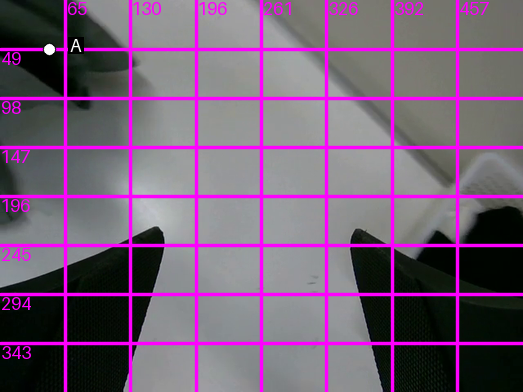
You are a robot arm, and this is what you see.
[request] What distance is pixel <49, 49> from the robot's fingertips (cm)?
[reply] 36.4 cm.
